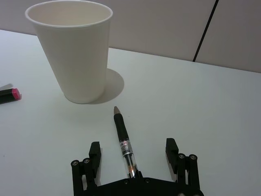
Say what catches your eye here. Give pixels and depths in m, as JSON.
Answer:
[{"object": "holder", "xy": [79, 49], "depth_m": 0.173}]

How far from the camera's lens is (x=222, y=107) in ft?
0.818

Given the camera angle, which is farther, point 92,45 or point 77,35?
point 92,45

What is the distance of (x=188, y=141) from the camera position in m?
0.206

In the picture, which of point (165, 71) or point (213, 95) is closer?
point (213, 95)

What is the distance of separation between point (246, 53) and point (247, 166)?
221 millimetres

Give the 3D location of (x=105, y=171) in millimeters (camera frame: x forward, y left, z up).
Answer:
(176, 27, -81)

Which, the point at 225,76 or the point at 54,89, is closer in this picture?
the point at 54,89

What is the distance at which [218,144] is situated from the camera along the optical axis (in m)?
0.204

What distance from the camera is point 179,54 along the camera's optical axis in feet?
1.108

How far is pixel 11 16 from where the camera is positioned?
358mm

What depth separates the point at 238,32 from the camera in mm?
283

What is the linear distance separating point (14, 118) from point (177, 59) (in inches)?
12.07

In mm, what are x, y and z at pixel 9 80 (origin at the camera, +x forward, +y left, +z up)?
(265, 200, 30)

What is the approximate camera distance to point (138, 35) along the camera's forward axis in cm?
32.9

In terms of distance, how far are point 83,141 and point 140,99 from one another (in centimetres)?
10.6

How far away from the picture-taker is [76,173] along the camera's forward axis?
0.133m

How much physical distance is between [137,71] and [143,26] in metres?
0.093
